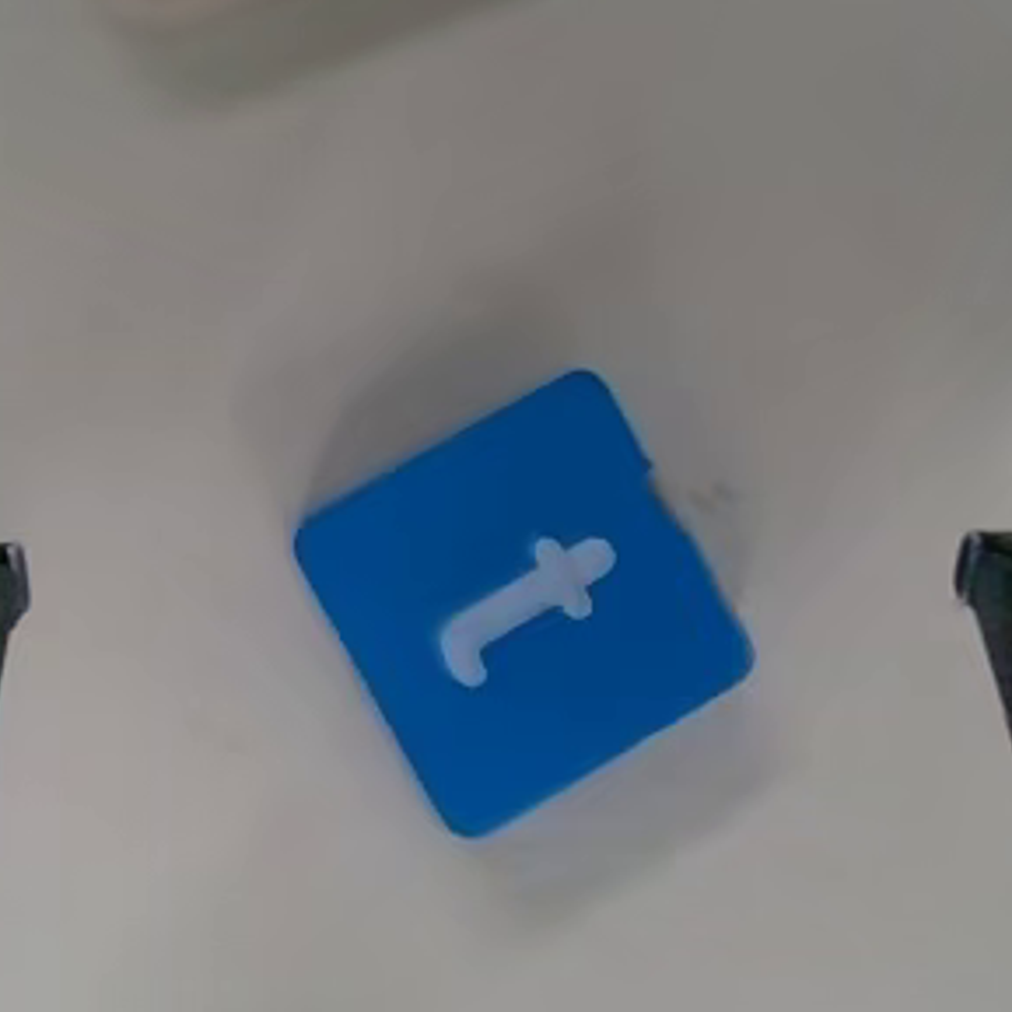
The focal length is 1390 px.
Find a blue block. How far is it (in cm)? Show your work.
Pixel: (516, 597)
Edge pixels: (435, 445), (612, 759)
Apparent span = √((612 - 435)² + (759 - 445)²) = 360 px
Physical span ≈ 3.3 cm
Depth = focal length · physical span / apparent span = 1390 · 3.3 / 360 = 12.7 cm
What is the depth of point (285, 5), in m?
0.14
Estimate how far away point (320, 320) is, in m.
0.14
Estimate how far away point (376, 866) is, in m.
0.13
